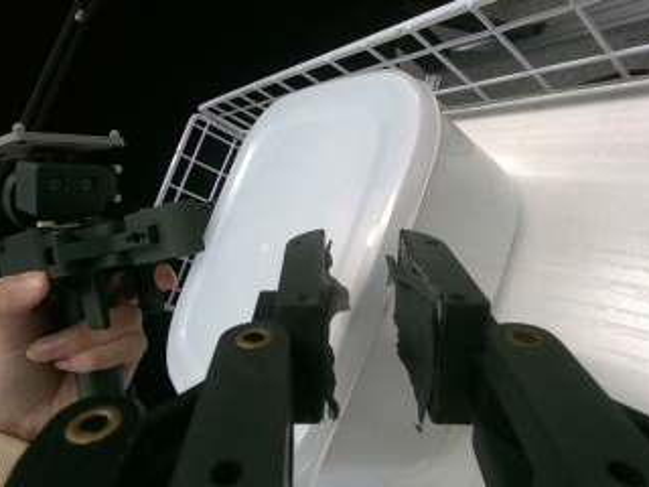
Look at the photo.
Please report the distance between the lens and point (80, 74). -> Its depth is about 99.9 centimetres.
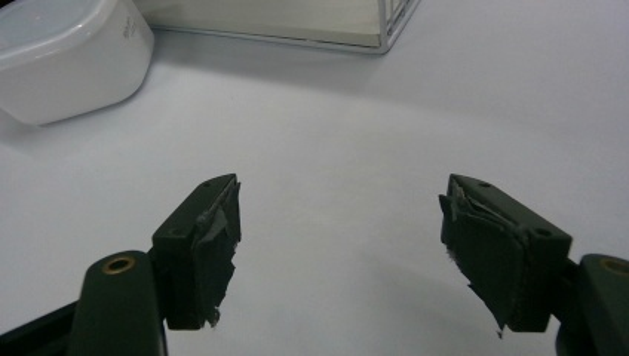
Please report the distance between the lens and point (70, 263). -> Its depth is about 18.6 centimetres.
